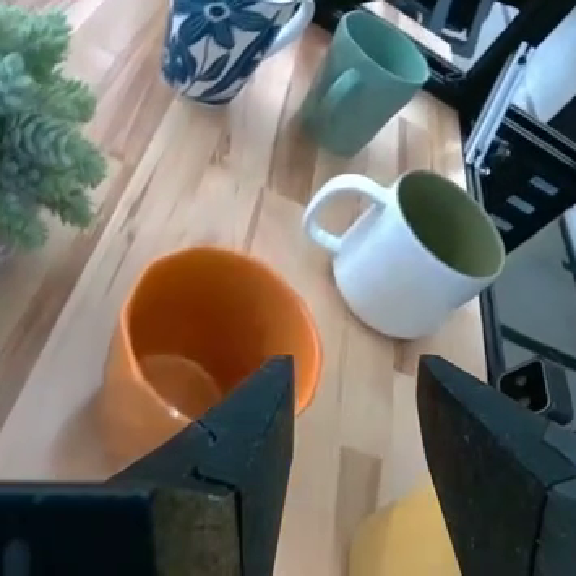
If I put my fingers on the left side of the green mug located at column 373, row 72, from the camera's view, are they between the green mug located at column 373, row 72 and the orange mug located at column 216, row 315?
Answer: yes
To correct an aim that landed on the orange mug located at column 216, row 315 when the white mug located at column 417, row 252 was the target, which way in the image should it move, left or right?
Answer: right
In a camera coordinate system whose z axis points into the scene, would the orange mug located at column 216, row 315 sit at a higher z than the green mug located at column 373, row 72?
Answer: no
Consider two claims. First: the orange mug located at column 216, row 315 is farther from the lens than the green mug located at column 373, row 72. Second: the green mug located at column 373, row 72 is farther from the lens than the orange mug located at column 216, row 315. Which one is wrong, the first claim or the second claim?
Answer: the first claim
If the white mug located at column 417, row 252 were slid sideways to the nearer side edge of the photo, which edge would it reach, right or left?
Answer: right
